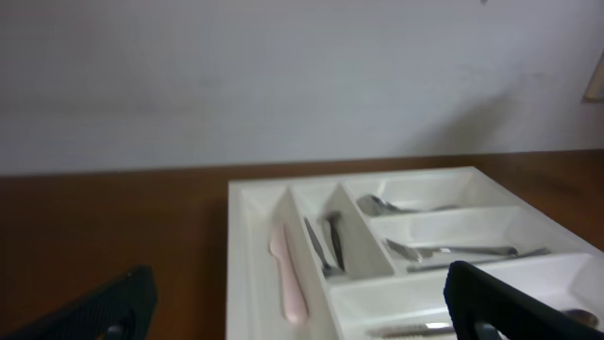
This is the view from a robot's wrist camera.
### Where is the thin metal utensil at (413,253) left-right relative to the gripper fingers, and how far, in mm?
149 right

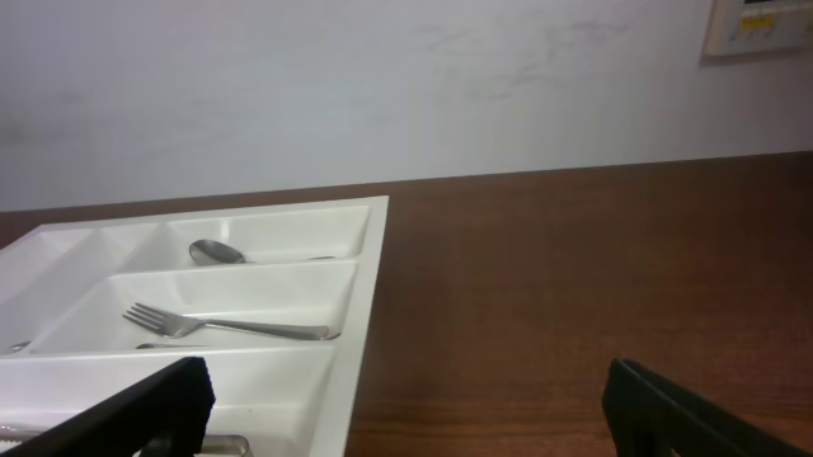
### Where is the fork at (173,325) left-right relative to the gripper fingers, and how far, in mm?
213 left

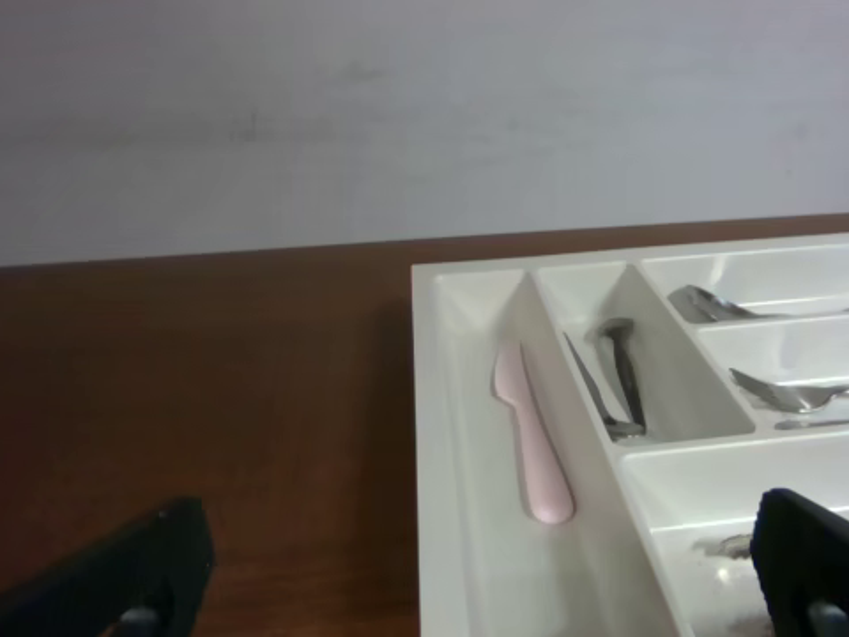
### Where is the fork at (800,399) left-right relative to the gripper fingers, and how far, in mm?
206 right

